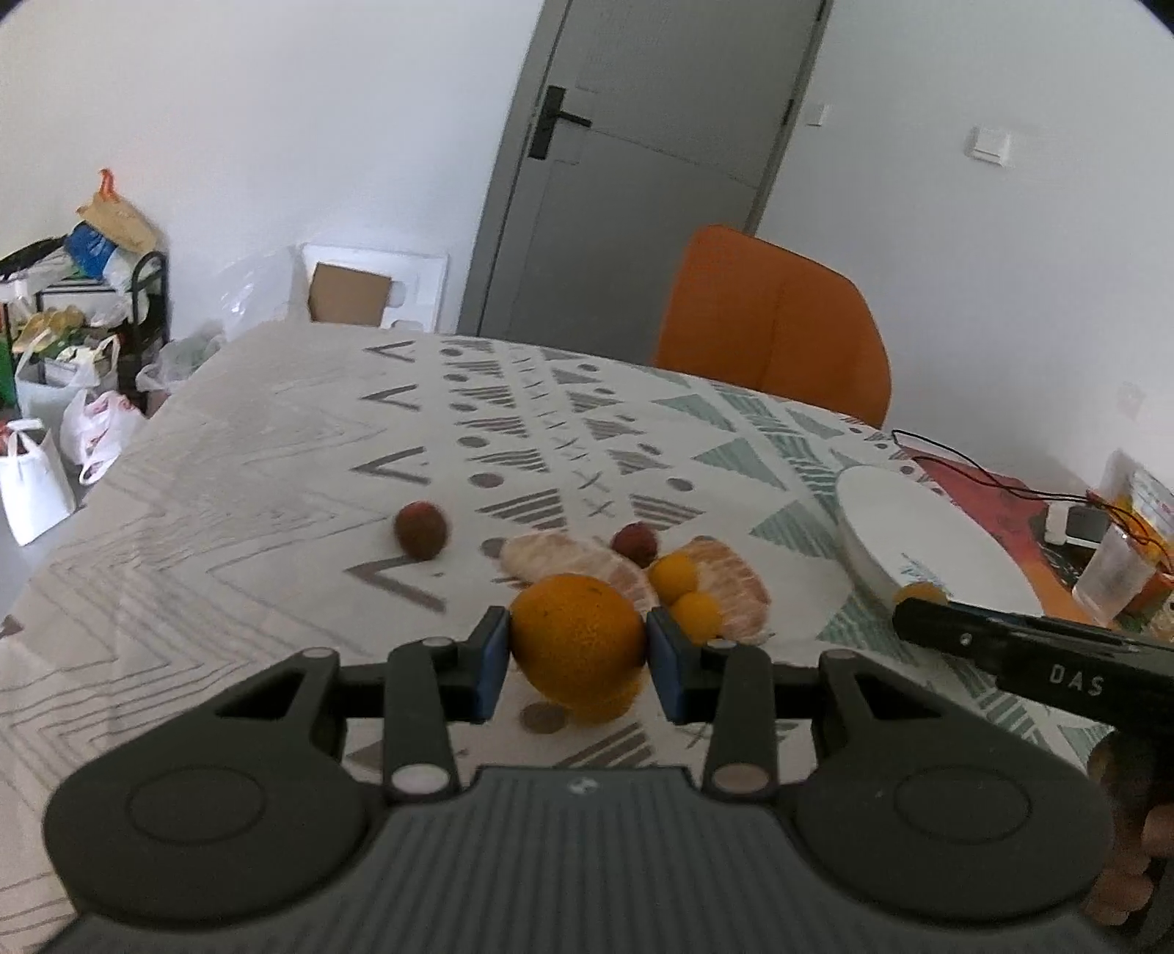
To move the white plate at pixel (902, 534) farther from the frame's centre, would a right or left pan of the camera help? Left.
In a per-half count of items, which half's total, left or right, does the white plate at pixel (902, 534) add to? Right.
